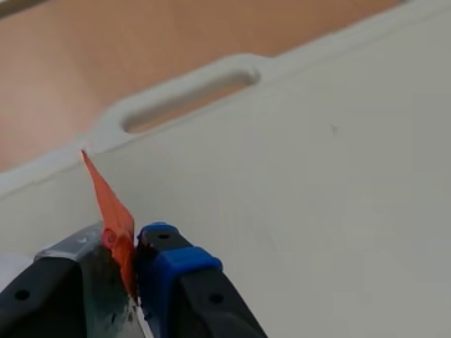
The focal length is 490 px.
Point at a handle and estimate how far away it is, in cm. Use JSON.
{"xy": [236, 71], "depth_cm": 34.0}
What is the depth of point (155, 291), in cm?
10.9
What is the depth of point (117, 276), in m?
0.122
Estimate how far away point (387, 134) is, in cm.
29.8
